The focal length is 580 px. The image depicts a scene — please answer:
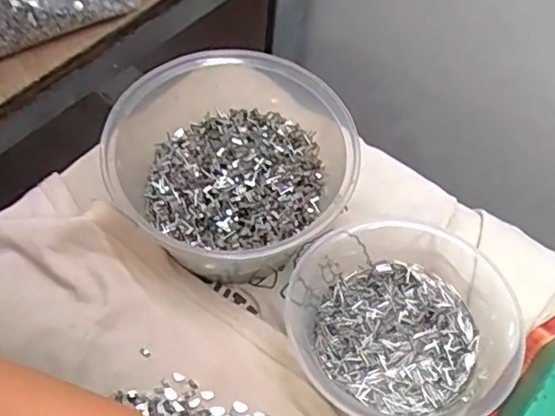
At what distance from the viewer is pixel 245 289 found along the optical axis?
37.3 centimetres

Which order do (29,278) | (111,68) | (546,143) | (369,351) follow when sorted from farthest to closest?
(546,143)
(111,68)
(29,278)
(369,351)

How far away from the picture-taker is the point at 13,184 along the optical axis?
0.468 m

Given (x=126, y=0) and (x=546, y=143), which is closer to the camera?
(x=126, y=0)

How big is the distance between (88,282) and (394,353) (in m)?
0.187

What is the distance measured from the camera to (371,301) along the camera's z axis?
346 millimetres

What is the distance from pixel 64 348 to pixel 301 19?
1.406 feet

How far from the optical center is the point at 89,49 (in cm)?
43.8

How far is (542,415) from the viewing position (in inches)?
11.24

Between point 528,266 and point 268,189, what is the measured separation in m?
0.175

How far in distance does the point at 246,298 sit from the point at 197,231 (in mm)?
54

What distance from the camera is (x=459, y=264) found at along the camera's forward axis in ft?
1.182

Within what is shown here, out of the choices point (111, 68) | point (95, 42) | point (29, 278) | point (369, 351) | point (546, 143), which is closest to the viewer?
point (369, 351)

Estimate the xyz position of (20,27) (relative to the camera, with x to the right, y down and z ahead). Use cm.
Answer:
(-18.5, -13.0, 42.0)

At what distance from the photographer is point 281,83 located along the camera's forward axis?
383 mm

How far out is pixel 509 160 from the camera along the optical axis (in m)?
0.614

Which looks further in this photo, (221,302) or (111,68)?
(111,68)

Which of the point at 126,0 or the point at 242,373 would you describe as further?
the point at 126,0

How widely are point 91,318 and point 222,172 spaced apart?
4.64 inches

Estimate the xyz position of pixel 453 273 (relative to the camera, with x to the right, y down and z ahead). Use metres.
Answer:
(0.109, 0.041, 0.362)

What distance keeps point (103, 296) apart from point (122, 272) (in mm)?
19

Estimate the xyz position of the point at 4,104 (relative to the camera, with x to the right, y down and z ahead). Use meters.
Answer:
(-0.191, -0.073, 0.405)

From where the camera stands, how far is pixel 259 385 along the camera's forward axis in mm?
327
